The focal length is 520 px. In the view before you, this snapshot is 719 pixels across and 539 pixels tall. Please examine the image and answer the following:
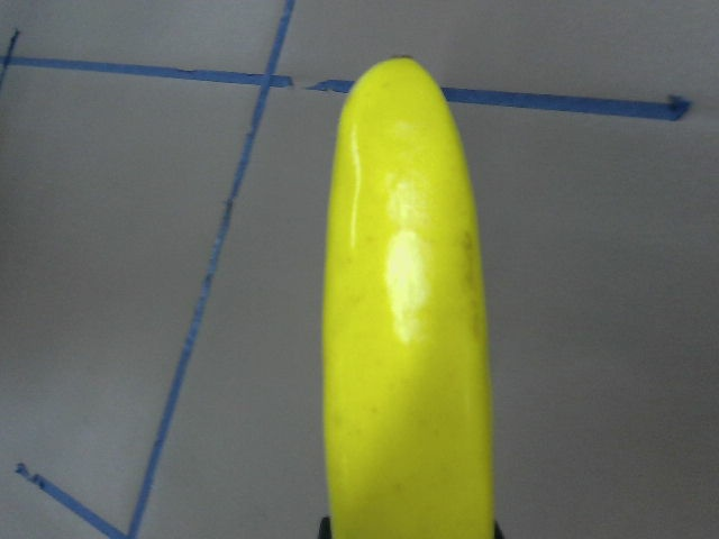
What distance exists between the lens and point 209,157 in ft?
1.481

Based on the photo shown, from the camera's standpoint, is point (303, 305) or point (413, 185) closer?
point (413, 185)

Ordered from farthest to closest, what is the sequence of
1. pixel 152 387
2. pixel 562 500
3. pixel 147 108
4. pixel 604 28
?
pixel 147 108 → pixel 152 387 → pixel 604 28 → pixel 562 500

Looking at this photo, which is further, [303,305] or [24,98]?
[24,98]

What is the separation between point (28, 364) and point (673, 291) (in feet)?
1.806

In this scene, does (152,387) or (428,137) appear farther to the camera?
(152,387)

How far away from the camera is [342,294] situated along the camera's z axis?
12.8cm

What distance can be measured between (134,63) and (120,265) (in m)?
0.206

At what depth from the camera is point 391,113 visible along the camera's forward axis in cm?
13.7

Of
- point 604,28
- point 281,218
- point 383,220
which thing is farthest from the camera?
point 281,218

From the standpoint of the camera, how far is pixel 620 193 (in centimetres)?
30.6

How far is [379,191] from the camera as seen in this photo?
12.8 centimetres

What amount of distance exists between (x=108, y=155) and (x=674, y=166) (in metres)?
0.480

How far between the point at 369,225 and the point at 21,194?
22.54 inches

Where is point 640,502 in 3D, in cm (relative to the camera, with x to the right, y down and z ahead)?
(14.9, 12.5, 27.6)

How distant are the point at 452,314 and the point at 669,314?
0.736ft

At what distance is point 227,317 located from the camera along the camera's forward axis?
414 mm

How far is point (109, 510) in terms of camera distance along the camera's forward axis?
43.0 centimetres

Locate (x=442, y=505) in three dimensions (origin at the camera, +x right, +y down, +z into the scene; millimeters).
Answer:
(17, 50, 109)

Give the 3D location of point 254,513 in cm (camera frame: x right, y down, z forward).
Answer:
(-7.6, 17.7, 37.3)

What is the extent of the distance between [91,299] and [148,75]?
221mm

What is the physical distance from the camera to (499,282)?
32.7cm

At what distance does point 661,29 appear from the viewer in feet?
1.024
